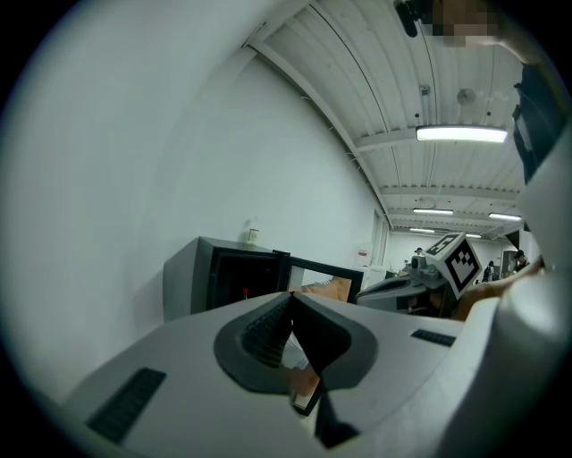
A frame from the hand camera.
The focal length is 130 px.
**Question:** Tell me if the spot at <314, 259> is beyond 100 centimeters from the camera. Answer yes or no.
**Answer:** Yes.

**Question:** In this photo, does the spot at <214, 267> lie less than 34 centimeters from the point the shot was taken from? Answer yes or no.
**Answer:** No.

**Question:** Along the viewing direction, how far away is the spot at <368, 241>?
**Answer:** The estimated depth of the spot at <368, 241> from the camera is 315.8 centimeters.

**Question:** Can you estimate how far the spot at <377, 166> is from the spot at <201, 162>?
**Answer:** Taking depth into account, the spot at <201, 162> and the spot at <377, 166> are 302.0 centimeters apart.

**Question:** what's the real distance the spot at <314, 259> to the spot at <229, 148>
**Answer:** Going straight from the spot at <314, 259> to the spot at <229, 148> covers 136.5 centimeters.

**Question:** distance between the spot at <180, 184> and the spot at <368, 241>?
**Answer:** The 3D distance between the spot at <180, 184> and the spot at <368, 241> comes to 371.9 centimeters.

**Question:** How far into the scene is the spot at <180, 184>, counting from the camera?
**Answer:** From the look of it, the spot at <180, 184> is 60.2 centimeters from the camera.

